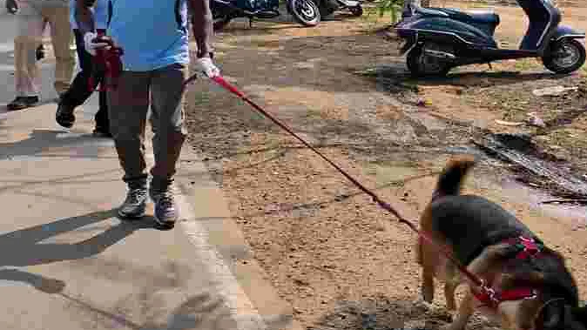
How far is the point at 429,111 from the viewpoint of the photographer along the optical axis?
7487mm

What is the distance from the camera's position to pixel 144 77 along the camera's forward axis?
4.02 m

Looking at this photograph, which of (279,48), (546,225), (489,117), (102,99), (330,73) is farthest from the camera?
(279,48)

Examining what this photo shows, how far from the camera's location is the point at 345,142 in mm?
6188

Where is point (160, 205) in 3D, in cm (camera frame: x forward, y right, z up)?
(425, -77, -23)

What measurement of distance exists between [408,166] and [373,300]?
2.17m

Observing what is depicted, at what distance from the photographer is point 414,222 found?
14.8 ft

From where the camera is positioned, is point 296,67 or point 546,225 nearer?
point 546,225

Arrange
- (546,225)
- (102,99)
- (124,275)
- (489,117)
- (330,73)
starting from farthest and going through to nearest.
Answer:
(330,73)
(489,117)
(102,99)
(546,225)
(124,275)

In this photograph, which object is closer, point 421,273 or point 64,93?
point 421,273

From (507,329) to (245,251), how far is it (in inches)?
65.2

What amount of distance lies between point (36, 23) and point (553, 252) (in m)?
4.78

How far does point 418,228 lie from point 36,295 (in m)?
1.78

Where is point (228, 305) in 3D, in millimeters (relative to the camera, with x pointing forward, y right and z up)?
(3465, -304, -647)

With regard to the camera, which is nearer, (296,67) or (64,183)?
(64,183)

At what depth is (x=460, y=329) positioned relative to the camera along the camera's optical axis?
10.5 ft

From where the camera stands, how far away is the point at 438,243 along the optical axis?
3223 mm

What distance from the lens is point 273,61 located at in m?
9.82

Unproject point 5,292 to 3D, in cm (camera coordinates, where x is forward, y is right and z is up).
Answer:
(338, -134, -59)

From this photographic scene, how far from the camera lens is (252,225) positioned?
4.41 m

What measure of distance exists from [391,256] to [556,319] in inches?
64.0

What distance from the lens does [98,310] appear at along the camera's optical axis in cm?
330

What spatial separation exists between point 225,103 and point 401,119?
168cm
